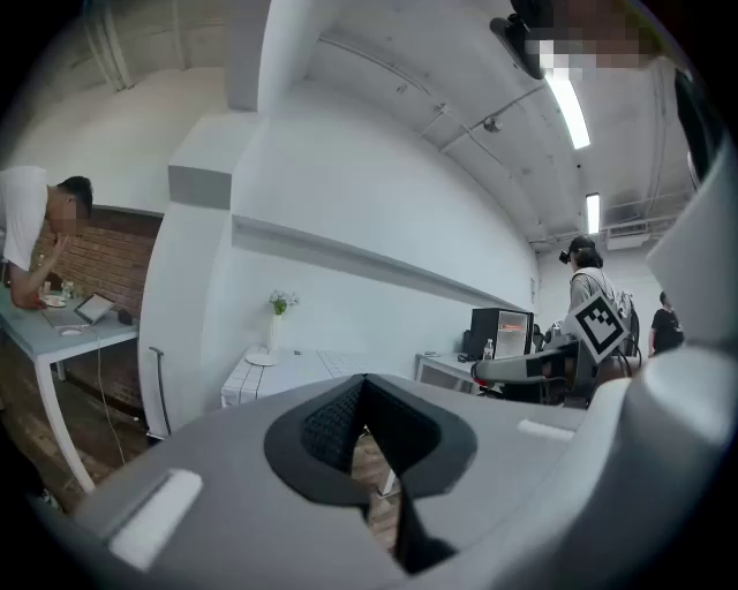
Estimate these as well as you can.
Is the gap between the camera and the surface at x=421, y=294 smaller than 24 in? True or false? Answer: False.
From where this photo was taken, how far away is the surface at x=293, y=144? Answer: 32.6 in.
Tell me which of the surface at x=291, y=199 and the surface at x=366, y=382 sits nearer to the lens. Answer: The surface at x=366, y=382.
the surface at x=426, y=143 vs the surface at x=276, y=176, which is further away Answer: The surface at x=426, y=143.
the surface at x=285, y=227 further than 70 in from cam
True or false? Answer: False.
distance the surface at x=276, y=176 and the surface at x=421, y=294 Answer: 48.1 in.
